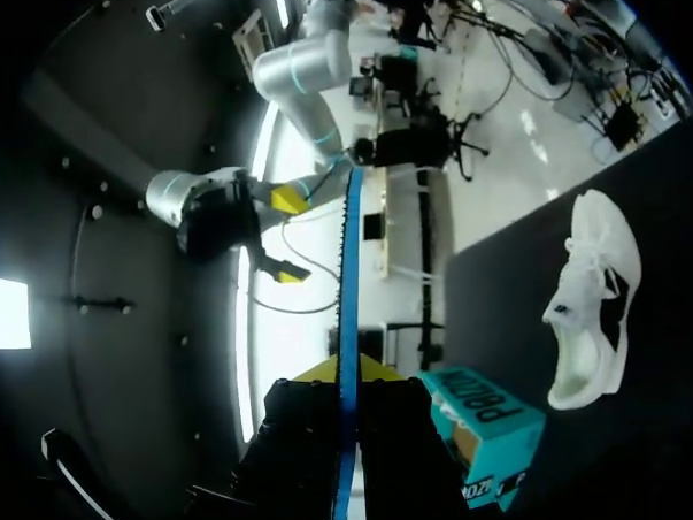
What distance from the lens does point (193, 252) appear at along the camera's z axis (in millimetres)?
264

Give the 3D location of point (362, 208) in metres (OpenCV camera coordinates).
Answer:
(0.219, -0.699, 3.266)

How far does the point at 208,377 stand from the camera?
9.254 feet

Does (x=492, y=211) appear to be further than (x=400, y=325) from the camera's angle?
No

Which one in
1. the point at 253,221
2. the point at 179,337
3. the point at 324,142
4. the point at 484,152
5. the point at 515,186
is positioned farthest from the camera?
the point at 179,337

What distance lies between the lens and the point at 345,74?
353 millimetres

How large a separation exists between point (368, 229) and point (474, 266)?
2399 millimetres

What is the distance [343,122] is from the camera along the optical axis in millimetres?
3618

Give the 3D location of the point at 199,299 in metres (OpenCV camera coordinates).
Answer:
(-2.061, 0.543, 2.924)

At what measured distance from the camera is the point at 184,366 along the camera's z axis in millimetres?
2458

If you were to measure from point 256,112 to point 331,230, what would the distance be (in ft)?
8.416

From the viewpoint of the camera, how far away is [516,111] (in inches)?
45.35

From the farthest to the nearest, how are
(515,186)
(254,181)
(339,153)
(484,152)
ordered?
1. (484,152)
2. (515,186)
3. (339,153)
4. (254,181)

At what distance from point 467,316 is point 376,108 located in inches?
153.65

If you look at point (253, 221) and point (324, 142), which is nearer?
point (253, 221)

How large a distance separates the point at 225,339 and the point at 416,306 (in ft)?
8.797

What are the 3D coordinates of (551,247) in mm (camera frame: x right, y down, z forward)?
(376, -25, 330)

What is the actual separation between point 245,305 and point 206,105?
3.054m

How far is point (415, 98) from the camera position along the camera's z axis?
2.992 meters

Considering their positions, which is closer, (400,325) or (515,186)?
(515,186)

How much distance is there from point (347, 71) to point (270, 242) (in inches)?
122.25

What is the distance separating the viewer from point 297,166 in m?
3.460

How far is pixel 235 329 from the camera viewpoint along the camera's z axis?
2.636 metres
